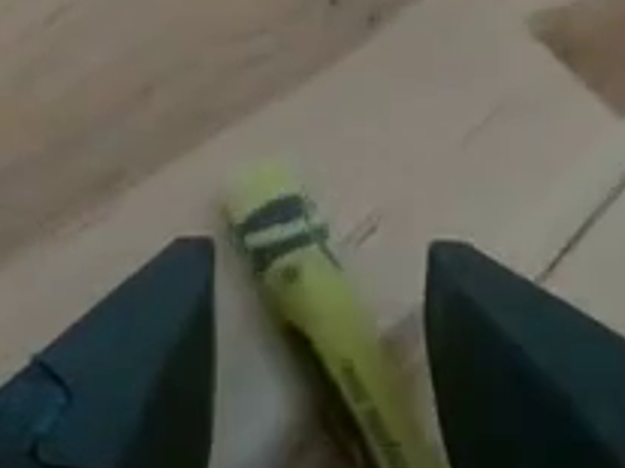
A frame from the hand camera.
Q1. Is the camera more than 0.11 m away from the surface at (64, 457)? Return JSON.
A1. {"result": false}

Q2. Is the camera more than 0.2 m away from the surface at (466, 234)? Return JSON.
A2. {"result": false}

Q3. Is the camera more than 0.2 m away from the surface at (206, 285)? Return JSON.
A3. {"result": false}

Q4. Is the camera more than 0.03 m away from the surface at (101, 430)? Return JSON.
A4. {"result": true}

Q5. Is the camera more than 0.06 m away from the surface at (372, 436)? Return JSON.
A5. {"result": true}

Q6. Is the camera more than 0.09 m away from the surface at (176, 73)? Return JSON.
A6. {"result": true}

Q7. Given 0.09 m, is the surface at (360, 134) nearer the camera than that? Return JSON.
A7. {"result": false}

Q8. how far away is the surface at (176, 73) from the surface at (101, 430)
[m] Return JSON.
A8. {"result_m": 0.061}

